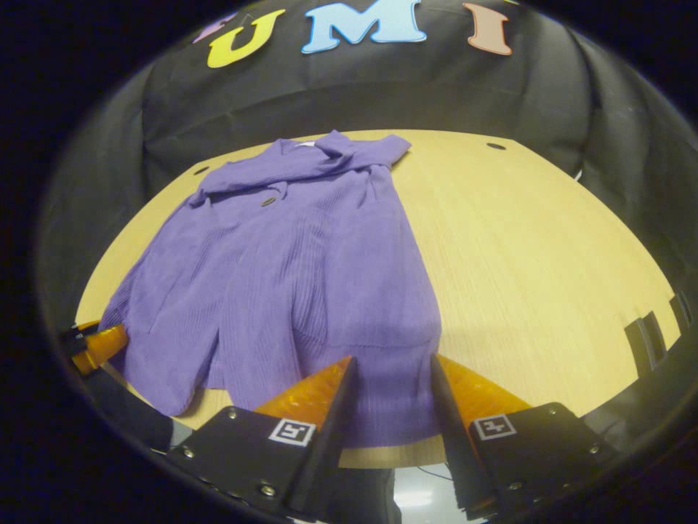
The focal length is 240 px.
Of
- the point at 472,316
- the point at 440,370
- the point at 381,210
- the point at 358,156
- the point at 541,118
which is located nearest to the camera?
the point at 440,370

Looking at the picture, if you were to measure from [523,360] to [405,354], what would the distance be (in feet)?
0.275

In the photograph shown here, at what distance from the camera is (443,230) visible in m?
0.210

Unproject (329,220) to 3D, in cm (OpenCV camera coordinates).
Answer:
(-1.9, -4.2, 21.2)

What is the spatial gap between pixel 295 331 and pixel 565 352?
0.630 feet

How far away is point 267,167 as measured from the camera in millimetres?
337

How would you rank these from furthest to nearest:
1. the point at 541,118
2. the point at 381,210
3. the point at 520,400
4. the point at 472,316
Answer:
1. the point at 541,118
2. the point at 381,210
3. the point at 472,316
4. the point at 520,400

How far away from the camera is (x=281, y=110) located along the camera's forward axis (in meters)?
0.545

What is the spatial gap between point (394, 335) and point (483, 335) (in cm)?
6.3

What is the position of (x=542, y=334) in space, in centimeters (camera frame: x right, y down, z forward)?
(13.8, 6.1, 11.9)

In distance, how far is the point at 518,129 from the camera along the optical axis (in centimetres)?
43.5

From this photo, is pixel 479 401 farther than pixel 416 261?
No

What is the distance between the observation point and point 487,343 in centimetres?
12.7

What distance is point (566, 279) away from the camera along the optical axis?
0.145 metres

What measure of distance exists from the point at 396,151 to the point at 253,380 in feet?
1.209

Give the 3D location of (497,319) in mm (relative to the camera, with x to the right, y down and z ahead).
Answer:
(104, 47, 137)

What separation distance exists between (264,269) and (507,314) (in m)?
0.180

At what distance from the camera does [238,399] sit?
112 mm

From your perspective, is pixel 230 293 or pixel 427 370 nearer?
pixel 427 370

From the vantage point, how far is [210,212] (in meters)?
0.292

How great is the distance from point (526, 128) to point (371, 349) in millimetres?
756

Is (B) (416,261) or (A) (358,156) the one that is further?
(A) (358,156)

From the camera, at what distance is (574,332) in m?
0.110
